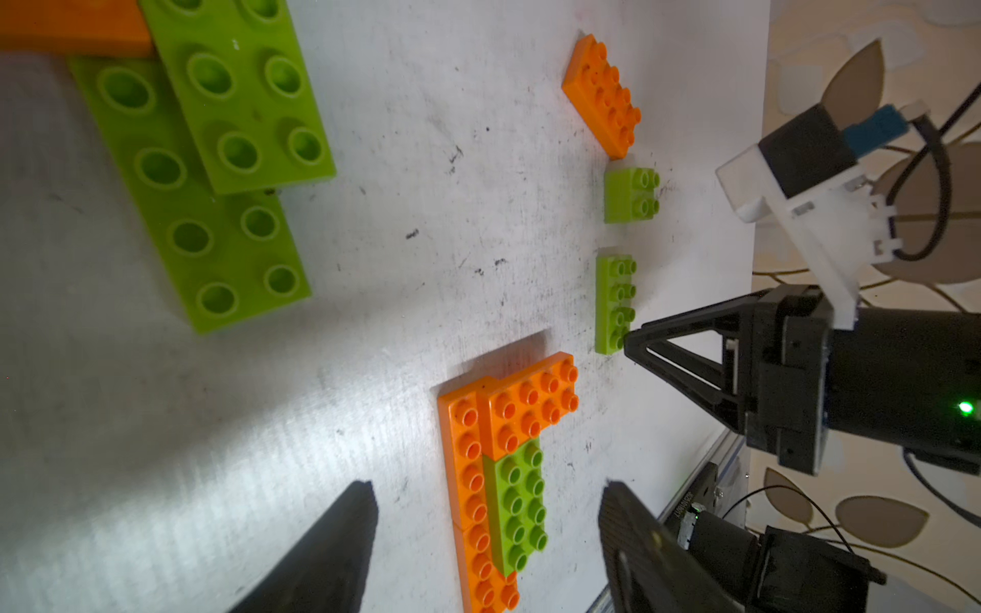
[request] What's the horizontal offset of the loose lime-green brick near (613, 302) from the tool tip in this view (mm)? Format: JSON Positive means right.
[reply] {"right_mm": 85}
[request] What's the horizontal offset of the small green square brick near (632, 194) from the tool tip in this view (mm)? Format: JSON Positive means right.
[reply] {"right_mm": 92}
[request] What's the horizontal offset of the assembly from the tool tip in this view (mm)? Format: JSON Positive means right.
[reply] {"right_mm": 8}
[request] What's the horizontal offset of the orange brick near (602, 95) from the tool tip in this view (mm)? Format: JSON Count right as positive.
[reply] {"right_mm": 65}
